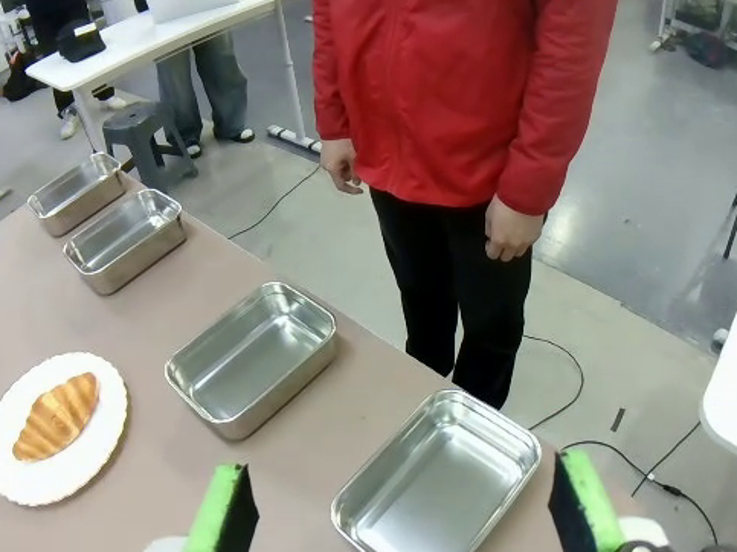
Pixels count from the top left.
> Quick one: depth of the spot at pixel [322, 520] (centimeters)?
50.1
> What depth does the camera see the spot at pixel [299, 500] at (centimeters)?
51.8
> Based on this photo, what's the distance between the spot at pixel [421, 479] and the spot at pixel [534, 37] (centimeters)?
53.0
